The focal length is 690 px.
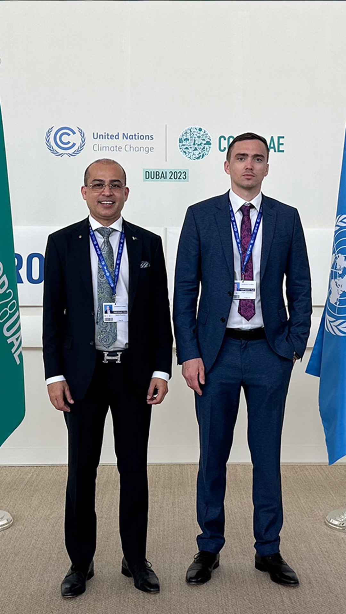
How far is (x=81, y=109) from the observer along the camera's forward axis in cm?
441

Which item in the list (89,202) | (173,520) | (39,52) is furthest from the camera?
(39,52)

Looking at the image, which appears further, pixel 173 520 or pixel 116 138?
pixel 116 138

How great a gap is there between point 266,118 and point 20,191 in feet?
5.38

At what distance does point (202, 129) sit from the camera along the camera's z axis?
4.44 m

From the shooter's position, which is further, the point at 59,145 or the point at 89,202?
the point at 59,145

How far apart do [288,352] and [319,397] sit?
723 mm

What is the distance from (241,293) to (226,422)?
0.56 meters

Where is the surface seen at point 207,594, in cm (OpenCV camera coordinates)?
(14, 117, 281)

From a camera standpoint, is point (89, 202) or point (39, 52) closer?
point (89, 202)

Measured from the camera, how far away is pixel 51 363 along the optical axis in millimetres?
2742

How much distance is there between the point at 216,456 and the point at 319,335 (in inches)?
40.3

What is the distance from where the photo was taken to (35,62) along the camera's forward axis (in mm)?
4367

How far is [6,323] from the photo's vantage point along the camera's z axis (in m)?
3.07

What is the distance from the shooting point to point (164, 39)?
14.3ft

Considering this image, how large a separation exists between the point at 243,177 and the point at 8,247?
1091 mm

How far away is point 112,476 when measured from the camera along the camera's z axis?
4.36m

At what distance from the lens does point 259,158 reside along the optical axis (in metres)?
2.80

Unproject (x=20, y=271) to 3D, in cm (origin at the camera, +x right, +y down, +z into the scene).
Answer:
(-98, -23, 446)

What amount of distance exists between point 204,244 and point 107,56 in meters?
2.08

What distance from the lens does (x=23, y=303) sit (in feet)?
14.8

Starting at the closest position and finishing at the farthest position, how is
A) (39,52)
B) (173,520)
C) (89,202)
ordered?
(89,202)
(173,520)
(39,52)

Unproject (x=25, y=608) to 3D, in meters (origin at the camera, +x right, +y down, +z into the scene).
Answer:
(-0.57, 1.18, 2.69)
